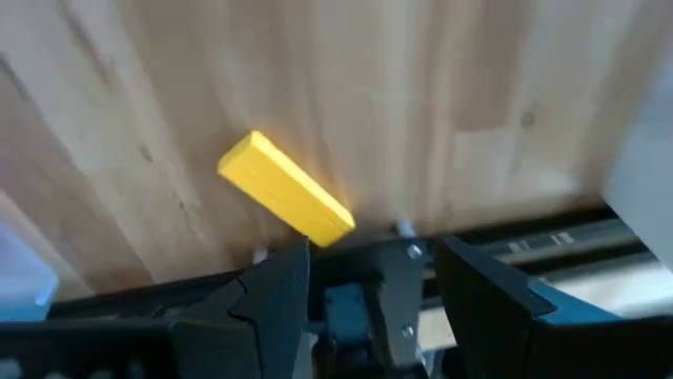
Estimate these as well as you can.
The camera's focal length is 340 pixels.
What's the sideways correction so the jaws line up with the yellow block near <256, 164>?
About 6 centimeters left, I think.

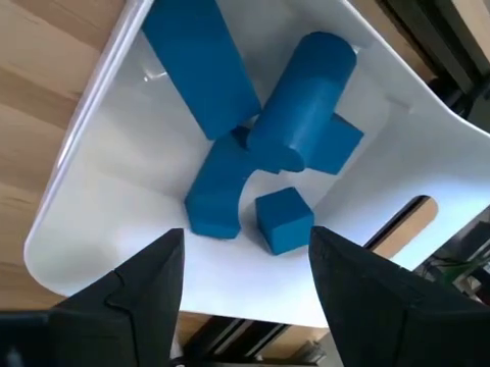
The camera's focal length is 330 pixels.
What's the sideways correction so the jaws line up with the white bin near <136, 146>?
About 6 centimeters left, I think.

